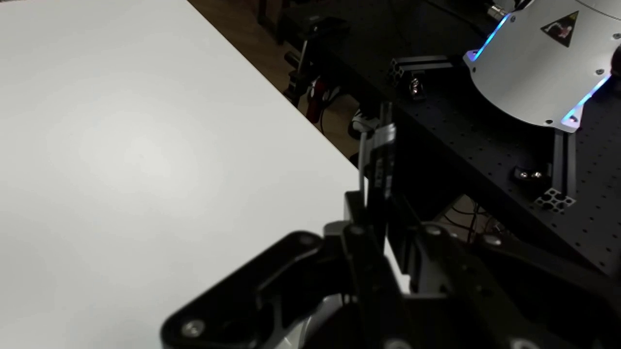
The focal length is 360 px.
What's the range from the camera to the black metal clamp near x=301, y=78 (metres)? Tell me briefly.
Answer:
Maybe 0.580 metres.
